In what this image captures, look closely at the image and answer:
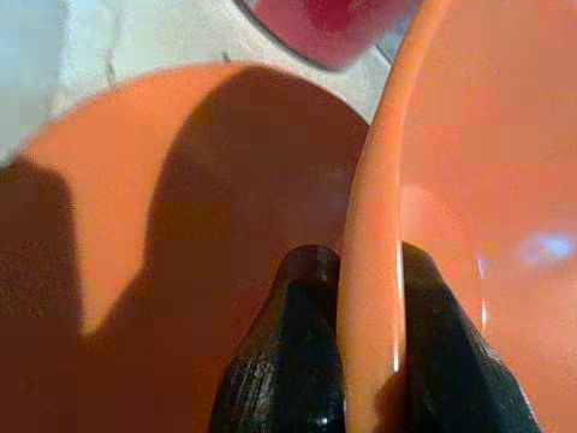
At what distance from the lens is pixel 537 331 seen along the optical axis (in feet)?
0.622

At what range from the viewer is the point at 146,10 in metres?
0.214

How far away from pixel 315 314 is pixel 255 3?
0.780ft

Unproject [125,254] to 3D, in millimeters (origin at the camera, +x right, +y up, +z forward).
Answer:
(-36, -9, 111)

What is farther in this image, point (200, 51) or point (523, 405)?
point (200, 51)

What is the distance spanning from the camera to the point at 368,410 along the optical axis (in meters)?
0.060

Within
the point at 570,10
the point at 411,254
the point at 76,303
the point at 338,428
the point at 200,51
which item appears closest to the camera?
the point at 338,428

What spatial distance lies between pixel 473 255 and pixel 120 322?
0.134m

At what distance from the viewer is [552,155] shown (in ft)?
0.600

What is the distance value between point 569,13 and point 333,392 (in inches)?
5.94

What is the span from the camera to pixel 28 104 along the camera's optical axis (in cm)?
14.3

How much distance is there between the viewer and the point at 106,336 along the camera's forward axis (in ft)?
0.328

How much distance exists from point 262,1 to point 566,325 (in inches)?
8.46

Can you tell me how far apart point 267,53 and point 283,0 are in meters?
0.028

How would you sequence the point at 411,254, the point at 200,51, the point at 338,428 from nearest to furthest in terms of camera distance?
the point at 338,428
the point at 411,254
the point at 200,51

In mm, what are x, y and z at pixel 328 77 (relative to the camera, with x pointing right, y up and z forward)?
(24, 83, 291)

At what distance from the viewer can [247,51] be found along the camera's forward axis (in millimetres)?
249

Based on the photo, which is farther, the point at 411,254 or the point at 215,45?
the point at 215,45

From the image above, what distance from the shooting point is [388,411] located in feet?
0.197

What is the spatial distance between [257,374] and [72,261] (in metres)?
0.062

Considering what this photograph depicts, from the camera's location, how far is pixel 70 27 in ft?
0.580

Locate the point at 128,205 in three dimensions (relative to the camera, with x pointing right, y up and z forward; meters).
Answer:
(-0.038, 0.003, 0.119)

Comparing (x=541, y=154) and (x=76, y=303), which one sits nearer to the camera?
(x=76, y=303)
